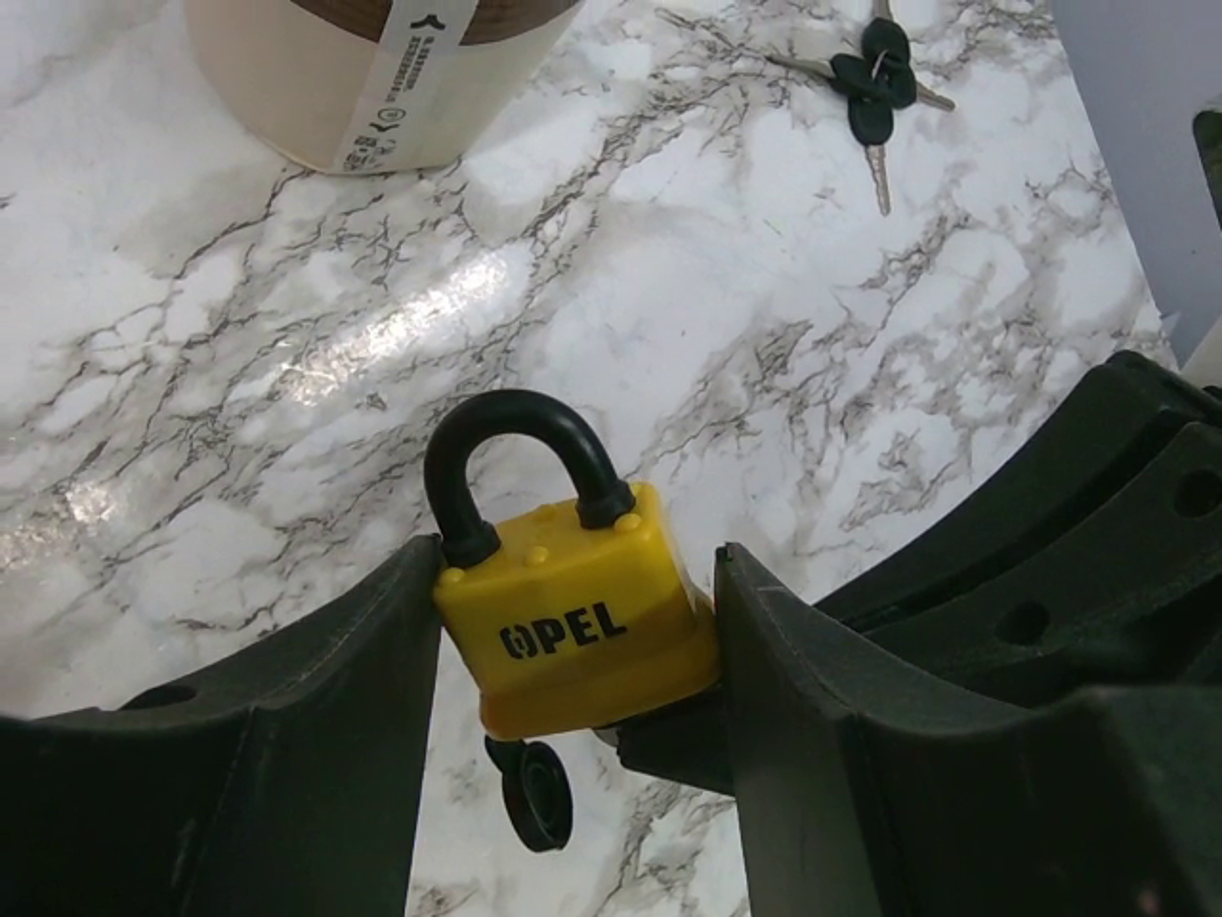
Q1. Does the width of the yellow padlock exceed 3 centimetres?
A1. yes

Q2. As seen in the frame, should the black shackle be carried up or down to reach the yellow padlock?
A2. down

